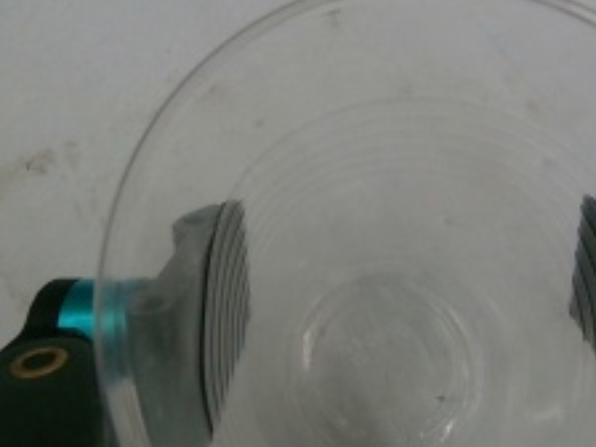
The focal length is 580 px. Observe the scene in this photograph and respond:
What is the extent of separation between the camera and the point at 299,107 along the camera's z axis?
6.76 inches

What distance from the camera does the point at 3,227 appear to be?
0.528ft

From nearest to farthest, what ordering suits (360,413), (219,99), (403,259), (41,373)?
(41,373) → (360,413) → (403,259) → (219,99)

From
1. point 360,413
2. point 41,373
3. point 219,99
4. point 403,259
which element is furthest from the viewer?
point 219,99

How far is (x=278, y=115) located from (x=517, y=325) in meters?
0.089

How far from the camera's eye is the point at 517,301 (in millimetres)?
141

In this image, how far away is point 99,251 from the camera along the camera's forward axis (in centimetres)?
15.4

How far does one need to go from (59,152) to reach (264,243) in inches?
2.60

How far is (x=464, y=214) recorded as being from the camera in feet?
0.514

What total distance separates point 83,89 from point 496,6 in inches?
5.26

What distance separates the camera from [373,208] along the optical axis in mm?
158

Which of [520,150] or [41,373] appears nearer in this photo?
[41,373]

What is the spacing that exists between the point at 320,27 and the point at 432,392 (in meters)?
0.117

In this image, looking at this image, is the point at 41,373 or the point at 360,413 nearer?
the point at 41,373

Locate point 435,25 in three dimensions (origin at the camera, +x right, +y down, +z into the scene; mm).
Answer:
(45, -64, 183)

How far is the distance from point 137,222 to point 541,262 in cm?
10.7

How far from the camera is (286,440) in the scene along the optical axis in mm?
119

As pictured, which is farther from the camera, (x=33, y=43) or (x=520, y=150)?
(x=33, y=43)

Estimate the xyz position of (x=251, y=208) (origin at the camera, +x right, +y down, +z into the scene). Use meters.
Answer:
(-0.012, -0.004, 0.158)

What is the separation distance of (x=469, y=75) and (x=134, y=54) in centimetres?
10.4

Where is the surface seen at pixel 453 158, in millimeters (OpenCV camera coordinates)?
(45, -19, 163)

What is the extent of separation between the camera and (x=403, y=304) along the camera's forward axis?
139 millimetres

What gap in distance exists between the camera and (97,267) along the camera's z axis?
14.9 centimetres
